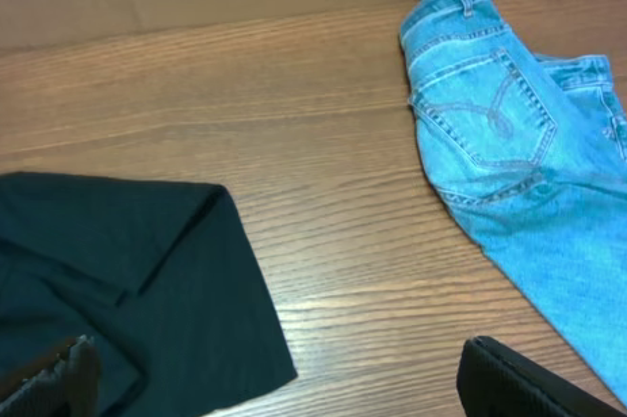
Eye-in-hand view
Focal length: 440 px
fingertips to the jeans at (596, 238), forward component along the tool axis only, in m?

About 0.292 meters.

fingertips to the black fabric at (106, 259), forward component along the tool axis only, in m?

About 0.297 meters.

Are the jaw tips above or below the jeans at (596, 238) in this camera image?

In the camera image, the jaw tips are below the jeans at (596, 238).

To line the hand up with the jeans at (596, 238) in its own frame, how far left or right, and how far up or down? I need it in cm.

You'd move 30.2 centimeters right and 13.6 centimeters down.

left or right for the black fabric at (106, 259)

Should be left.

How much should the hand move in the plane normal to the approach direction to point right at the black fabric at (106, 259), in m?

Move 0.172 meters left and 0.164 meters down.

